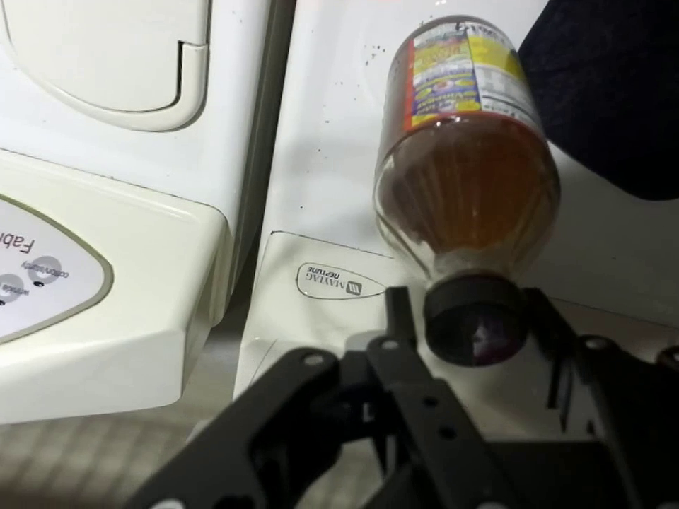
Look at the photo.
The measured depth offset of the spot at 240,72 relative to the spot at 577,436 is 21 cm.
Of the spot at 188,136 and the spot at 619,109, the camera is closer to the spot at 619,109.
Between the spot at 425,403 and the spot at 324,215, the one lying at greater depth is the spot at 324,215.
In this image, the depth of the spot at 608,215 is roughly 34 cm.
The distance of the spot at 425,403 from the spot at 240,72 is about 27 cm.
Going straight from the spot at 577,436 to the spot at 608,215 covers 28 cm.
